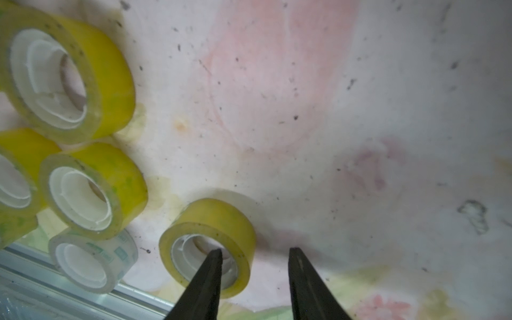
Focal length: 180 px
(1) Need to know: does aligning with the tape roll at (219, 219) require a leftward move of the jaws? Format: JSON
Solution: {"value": true}
